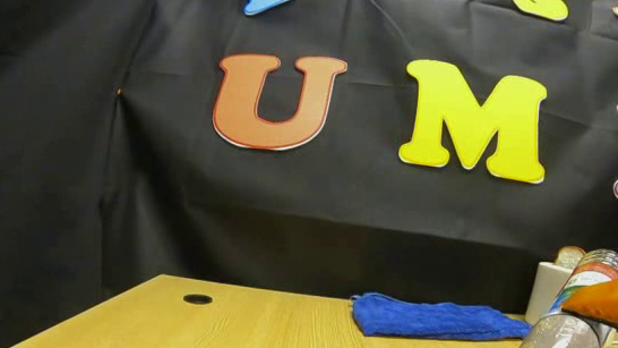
measured depth of the blue cloth @ [437, 317] (cm): 56.1
the pale container @ [548, 290] distance from lens (cm): 58.8
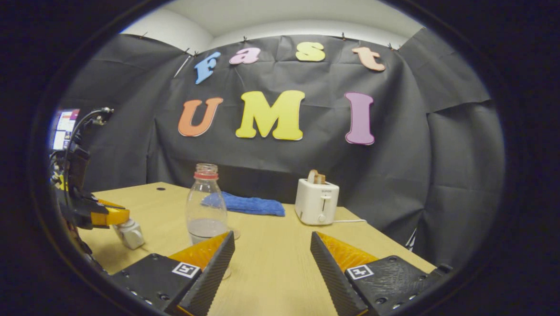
measured depth of the spot at [387, 85] (cm): 64.3
the bottle @ [206, 206] distance from lens (cm): 17.2
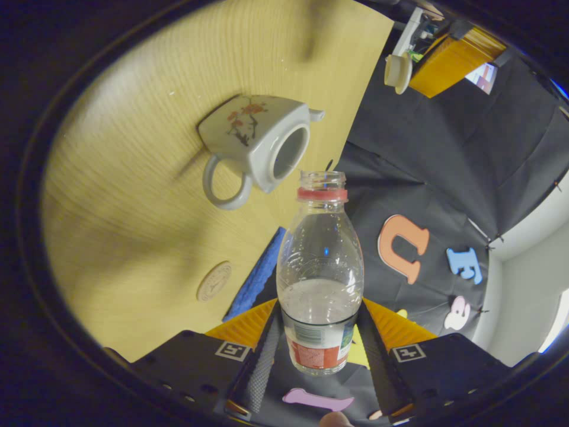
measured depth of the spot at [409, 201] (cm): 93.4
the spot at [368, 261] distance from lens (cm): 75.0
